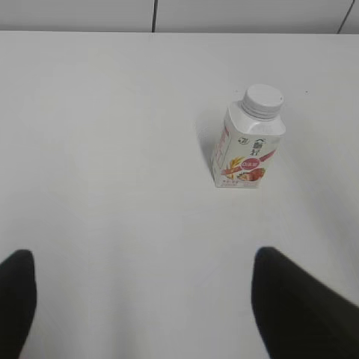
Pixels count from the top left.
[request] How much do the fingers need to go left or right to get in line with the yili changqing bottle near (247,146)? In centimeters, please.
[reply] For the yili changqing bottle near (247,146): 11.8 centimeters right.
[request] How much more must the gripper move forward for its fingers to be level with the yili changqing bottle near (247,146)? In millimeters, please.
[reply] The yili changqing bottle near (247,146) is 286 millimeters ahead.
